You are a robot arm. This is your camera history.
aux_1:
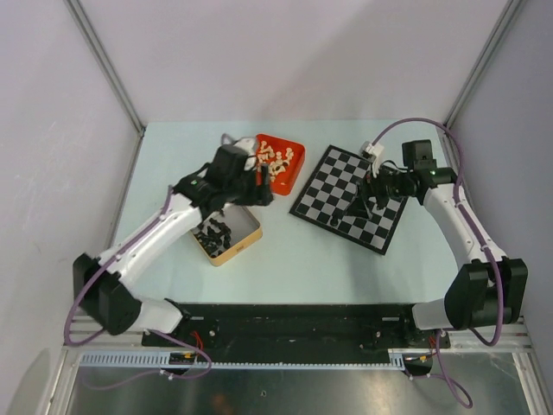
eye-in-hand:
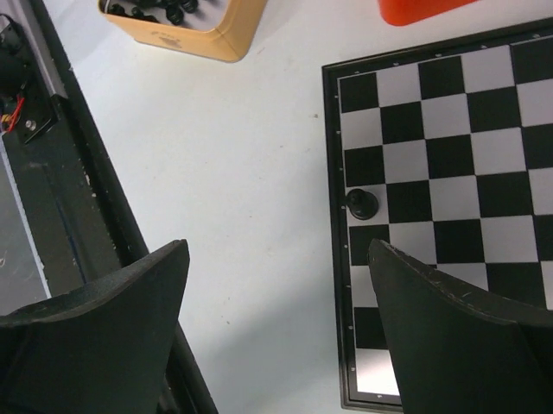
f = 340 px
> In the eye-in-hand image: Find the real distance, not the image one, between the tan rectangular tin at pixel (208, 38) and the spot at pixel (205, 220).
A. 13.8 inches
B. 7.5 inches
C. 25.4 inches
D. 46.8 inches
B. 7.5 inches
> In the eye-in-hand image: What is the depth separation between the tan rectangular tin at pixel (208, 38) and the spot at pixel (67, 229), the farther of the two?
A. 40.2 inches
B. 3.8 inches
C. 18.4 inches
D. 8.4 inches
B. 3.8 inches
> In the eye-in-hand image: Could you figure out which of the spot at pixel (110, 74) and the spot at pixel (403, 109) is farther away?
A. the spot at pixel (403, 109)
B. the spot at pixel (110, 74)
B. the spot at pixel (110, 74)
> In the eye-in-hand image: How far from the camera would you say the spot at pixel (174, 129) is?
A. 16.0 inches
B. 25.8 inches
A. 16.0 inches
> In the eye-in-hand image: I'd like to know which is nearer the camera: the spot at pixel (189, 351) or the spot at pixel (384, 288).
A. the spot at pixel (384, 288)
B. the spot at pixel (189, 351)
A. the spot at pixel (384, 288)
